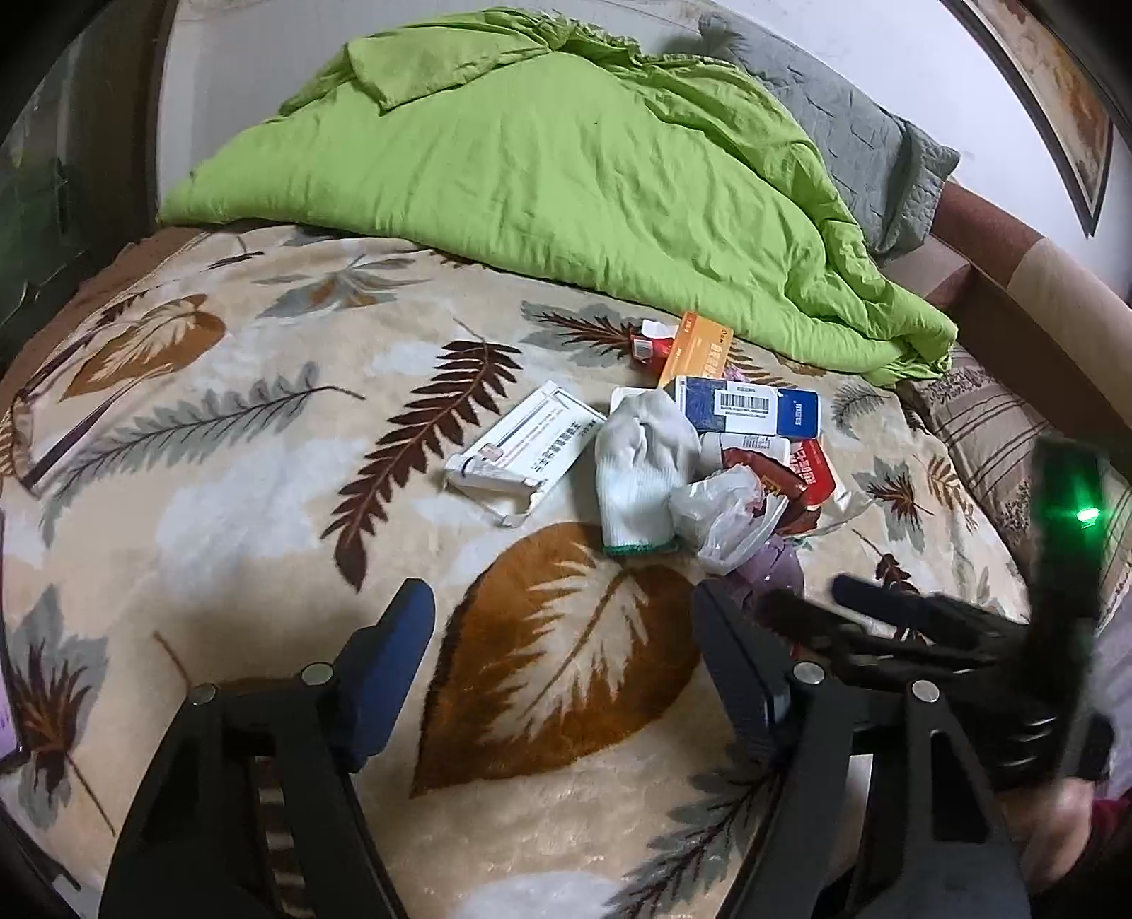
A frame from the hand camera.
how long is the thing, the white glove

It's about 89mm long.

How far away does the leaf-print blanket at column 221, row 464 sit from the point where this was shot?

187mm or so.

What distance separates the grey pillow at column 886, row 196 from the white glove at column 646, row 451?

Roughly 982mm in a straight line.

